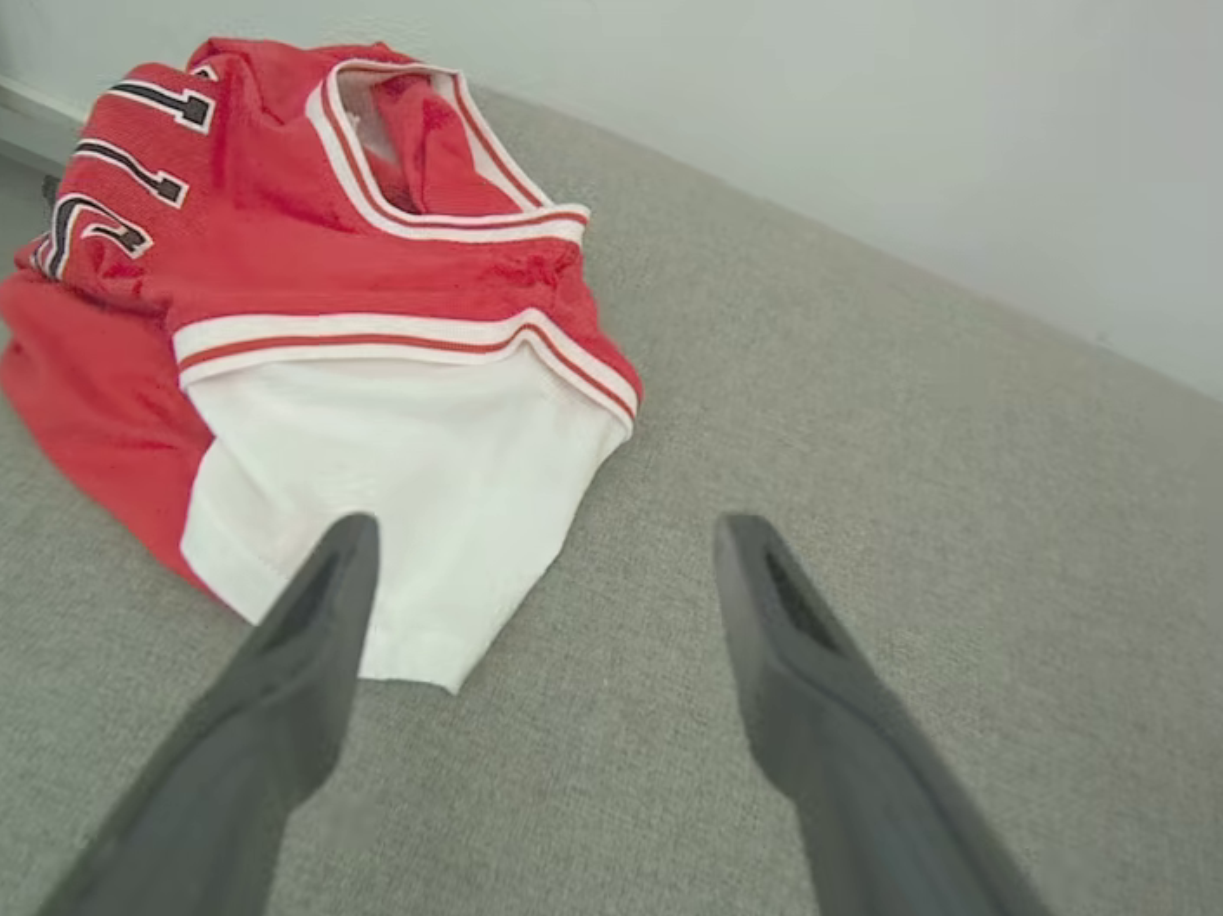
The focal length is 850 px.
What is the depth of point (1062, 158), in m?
0.527
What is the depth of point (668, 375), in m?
0.324
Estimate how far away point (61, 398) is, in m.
0.261
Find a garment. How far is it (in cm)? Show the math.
Location: (332, 283)
Opposite edges: (64, 171), (587, 489)
Size in pixels = sqrt((587 - 64)^2 + (489 - 171)^2) = 612 px
True size: about 20.6 cm
Distance from the camera = focal length * true size / size in pixels = 850 * 20.6 / 612 = 28.6 cm
